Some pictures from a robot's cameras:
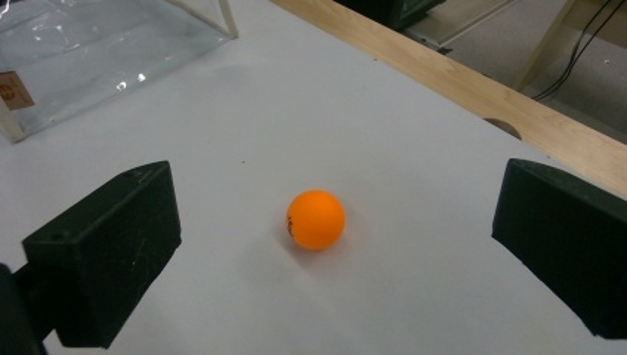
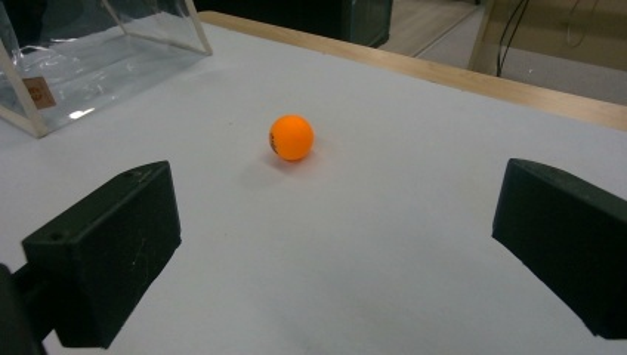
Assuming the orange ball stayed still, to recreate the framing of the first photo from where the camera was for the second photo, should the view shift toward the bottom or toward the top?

toward the top

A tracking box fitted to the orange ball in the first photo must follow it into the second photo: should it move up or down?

up

